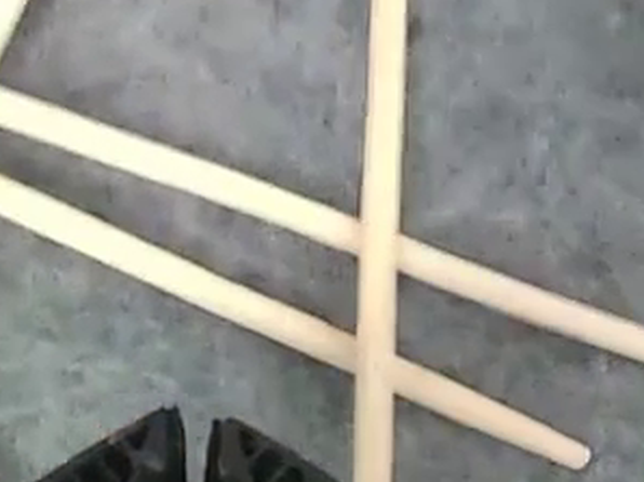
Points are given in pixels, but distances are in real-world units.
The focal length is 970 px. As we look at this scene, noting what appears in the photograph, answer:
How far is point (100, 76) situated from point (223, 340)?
4.8cm

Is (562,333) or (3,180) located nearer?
(3,180)

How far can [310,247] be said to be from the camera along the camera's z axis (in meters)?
0.164

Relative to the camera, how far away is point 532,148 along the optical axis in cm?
17.3

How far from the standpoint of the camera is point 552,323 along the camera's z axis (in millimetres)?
168

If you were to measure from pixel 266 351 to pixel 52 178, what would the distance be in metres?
0.045

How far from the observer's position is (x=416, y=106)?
0.170m

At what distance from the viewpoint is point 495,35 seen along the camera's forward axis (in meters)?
0.173

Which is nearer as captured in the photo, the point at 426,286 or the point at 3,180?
the point at 3,180

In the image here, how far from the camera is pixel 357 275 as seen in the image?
0.165m

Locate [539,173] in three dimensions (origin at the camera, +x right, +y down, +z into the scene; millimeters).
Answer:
(38, -11, 173)

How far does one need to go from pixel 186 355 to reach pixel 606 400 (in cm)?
7.3

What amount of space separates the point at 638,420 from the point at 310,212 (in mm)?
69

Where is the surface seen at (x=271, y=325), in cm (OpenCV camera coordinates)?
(-0.8, 1.4, 15.6)

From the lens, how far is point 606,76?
17.6cm

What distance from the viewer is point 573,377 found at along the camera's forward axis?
0.560ft

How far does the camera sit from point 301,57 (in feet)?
0.548

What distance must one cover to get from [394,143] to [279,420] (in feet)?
0.163

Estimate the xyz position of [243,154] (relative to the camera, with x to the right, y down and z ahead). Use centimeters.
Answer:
(-1.3, -1.4, 16.4)
